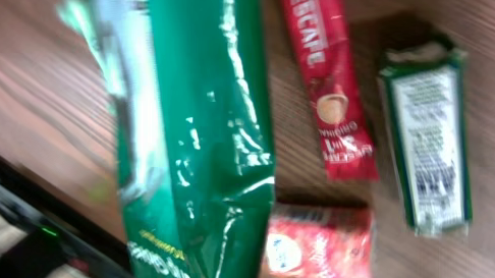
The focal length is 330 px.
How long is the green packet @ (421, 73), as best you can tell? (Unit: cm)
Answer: About 9.8 centimeters
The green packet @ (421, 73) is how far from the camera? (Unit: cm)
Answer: About 13.8 centimeters
